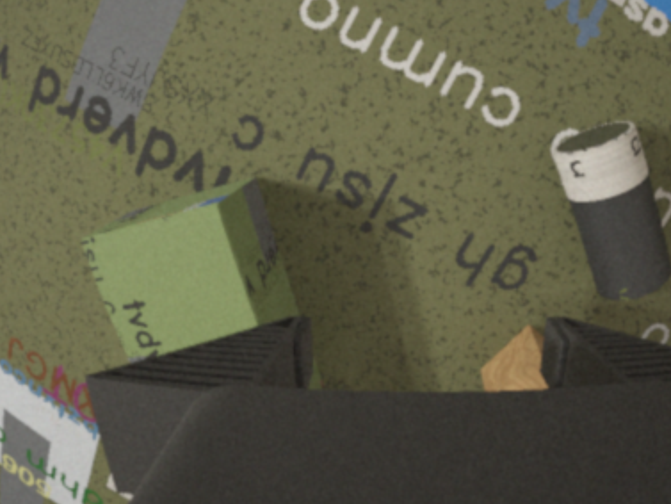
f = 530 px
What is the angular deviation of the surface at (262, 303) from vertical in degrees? approx. 1 deg
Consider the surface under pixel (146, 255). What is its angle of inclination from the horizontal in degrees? approx. 0 deg
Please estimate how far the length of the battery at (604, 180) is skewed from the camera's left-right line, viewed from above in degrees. approx. 65 deg
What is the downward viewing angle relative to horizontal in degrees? approx. 69 deg
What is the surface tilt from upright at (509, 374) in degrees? approx. 1 deg
